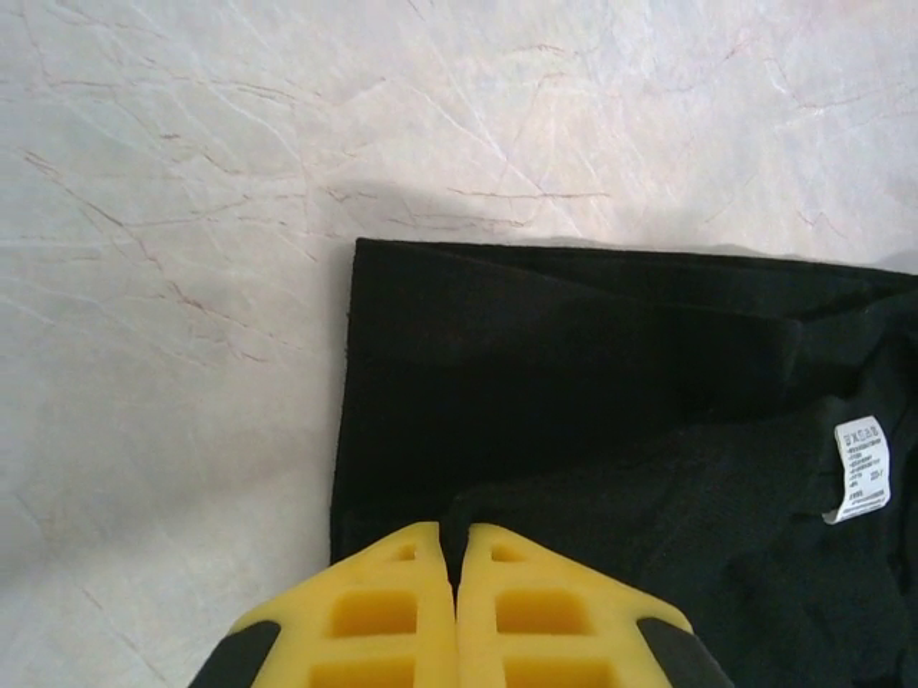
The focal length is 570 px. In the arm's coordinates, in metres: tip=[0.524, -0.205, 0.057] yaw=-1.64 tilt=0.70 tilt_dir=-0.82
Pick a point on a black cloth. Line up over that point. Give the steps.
Black cloth: pixel (633, 409)
Where the gripper would land: (389, 520)
Error right in the image ≈ 0.068 m
Error up in the image ≈ 0.020 m
Image right, in the arm's axes = (cos(yaw), sin(yaw)) = (cos(-1.64), sin(-1.64)) = (-0.069, -0.998)
Image up, in the arm's axes = (-sin(yaw), cos(yaw)) = (0.998, -0.069)
Move = error right × image right + error up × image up = 0.068 × (-0.069, -0.998) + 0.020 × (0.998, -0.069) = (0.015, -0.069) m
Target = tip + move = (0.524, -0.205) + (0.015, -0.069) = (0.539, -0.274) m
Length of the move = √(0.015² + (-0.069)²) = 0.071 m
Lined up to begin with (within 0.02 m)? 0.071 ≥ 0.02, so no
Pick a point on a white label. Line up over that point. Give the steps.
White label: pixel (862, 440)
Where the gripper would land: (389, 520)
Error right in the image ≈ 0.131 m
Error up in the image ≈ 0.010 m
Image right, in the arm's axes = (cos(yaw), sin(yaw)) = (cos(-1.64), sin(-1.64)) = (-0.069, -0.998)
Image up, in the arm's axes = (-sin(yaw), cos(yaw)) = (0.998, -0.069)
Move = error right × image right + error up × image up = 0.131 × (-0.069, -0.998) + 0.010 × (0.998, -0.069) = (0.001, -0.131) m
Target = tip + move = (0.524, -0.205) + (0.001, -0.131) = (0.525, -0.336) m
Length of the move = √(0.001² + (-0.131)²) = 0.131 m
Lined up to begin with (within 0.02 m)? 0.131 ≥ 0.02, so no
